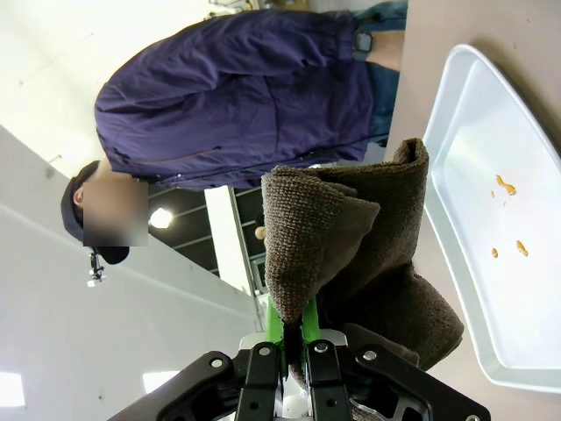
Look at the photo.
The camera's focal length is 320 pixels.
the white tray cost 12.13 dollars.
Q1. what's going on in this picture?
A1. a robot gripper is holding a brown cloth next to a white tray with some orange-yellow smears on it, while a person in a dark jacket and cap stands nearby.

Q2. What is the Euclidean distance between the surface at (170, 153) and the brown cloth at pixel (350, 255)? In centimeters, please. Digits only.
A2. 63.3

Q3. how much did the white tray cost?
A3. the white tray cost 12.13 dollars.

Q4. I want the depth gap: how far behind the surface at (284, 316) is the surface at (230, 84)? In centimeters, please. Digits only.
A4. 49.1

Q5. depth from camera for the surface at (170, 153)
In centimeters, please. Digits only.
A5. 67.6

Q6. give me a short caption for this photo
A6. a gripper with a cloth beside a messy white tray.

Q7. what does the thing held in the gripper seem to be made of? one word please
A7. fabric

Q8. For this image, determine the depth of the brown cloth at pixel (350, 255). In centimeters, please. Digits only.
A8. 12.5

